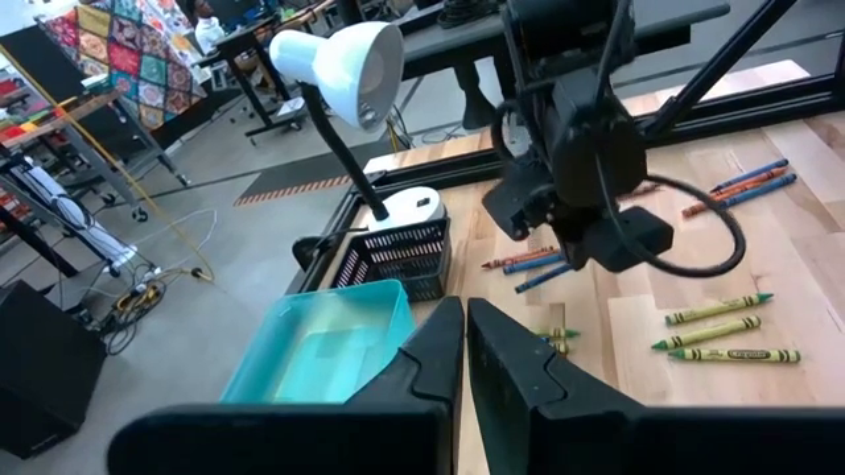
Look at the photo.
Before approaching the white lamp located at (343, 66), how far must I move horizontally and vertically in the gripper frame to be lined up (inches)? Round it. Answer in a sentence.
Aligning the claw with the white lamp located at (343, 66) in the gripper's own frame takes 4 in left and 3 in up.
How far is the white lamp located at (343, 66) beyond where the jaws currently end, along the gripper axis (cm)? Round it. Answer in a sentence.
The forward offset of the white lamp located at (343, 66) from the gripper's fingertips along the gripper's axis is 42 cm.
